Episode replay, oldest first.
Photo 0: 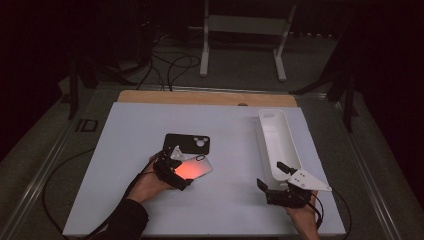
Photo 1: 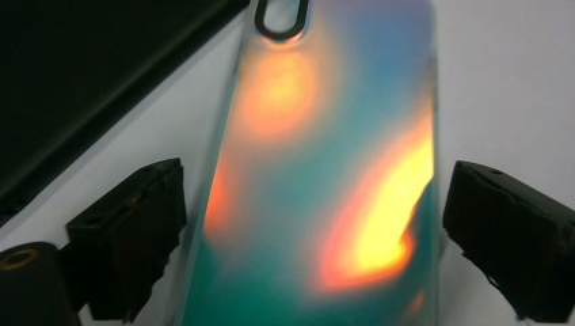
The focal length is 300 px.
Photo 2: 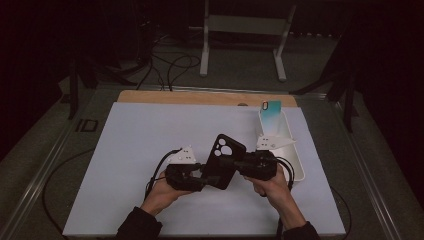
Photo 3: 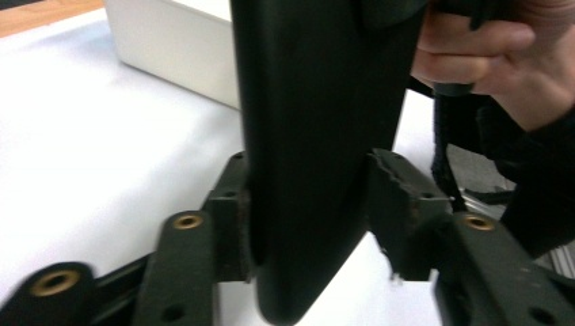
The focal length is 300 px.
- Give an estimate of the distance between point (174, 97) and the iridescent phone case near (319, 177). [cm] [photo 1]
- 6.3 centimetres
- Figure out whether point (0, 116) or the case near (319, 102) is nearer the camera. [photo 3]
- the case near (319, 102)
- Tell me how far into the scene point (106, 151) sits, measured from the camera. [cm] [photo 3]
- 24.7 centimetres
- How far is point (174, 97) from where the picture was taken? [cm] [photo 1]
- 11.2 centimetres
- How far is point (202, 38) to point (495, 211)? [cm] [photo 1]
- 11.3 centimetres
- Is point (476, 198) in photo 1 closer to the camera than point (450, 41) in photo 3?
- yes
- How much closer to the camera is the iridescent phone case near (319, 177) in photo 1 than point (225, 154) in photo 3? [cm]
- 17.2 centimetres
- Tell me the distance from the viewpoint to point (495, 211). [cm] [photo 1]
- 6.9 centimetres
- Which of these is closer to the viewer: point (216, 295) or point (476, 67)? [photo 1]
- point (216, 295)
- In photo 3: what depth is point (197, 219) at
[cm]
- 7.1 centimetres
